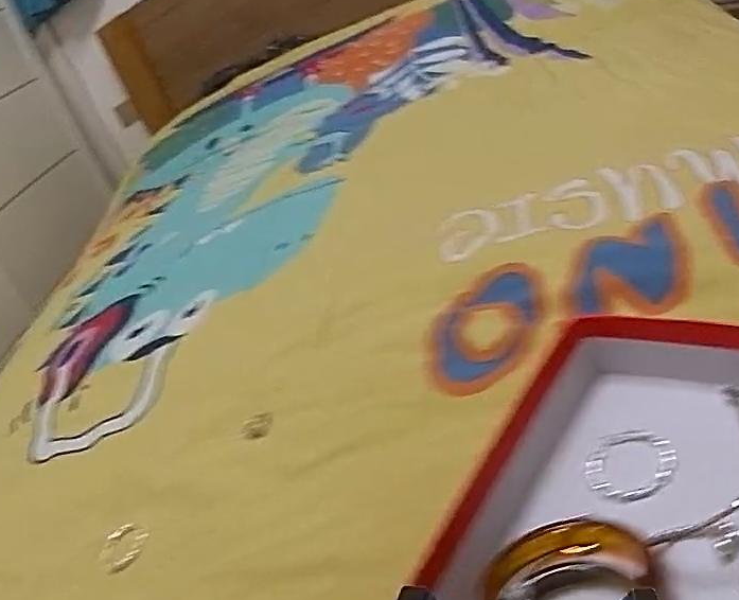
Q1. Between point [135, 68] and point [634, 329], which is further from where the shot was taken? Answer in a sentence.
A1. It's point [135, 68].

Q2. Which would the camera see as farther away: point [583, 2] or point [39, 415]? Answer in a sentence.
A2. That would be point [583, 2].

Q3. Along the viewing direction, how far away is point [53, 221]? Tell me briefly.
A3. 183 centimeters or so.

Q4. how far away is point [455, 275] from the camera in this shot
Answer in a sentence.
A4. I'd say 48 centimeters.

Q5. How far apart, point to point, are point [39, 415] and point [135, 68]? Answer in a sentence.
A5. They're about 146 centimeters apart.

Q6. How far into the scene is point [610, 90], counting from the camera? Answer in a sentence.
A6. Point [610, 90] sits about 72 centimeters away.

